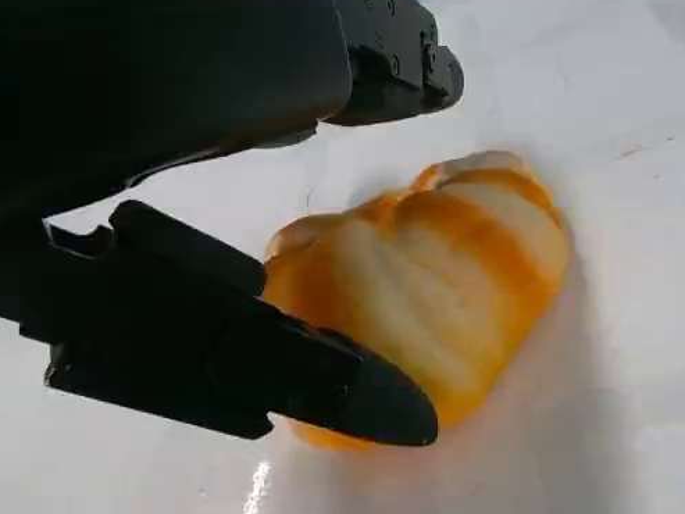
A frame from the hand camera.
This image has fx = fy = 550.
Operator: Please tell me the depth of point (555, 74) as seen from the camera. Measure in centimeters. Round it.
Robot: 23 centimetres
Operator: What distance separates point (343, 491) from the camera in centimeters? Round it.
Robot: 16 centimetres
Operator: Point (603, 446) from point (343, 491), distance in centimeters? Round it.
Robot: 7 centimetres
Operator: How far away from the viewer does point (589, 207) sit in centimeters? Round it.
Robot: 18 centimetres
